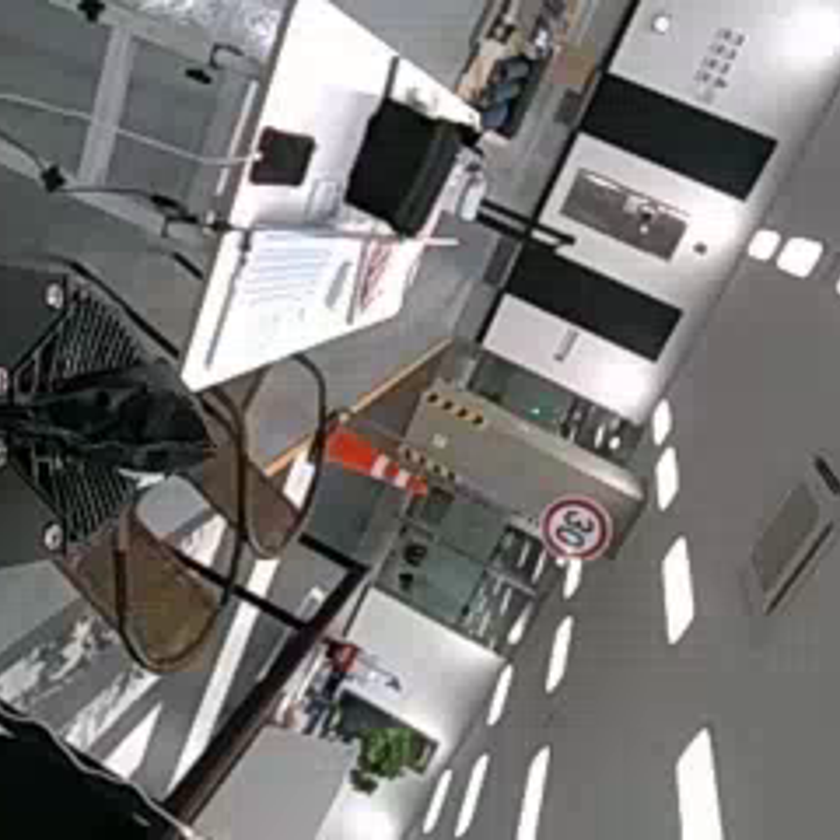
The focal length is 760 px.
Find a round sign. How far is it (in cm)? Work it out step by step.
Pixel: (579, 519)
Edge pixels: (544, 528), (610, 528)
Size in the image = 610 − 544 = 66 px
Real size ≈ 45.3 cm
Distance from the camera = focal length × real size ÷ size in the image = 760 × 45.3 ÷ 66 = 521.6 cm
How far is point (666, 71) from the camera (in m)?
8.08
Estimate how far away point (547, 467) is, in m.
7.86
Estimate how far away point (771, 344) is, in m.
5.90
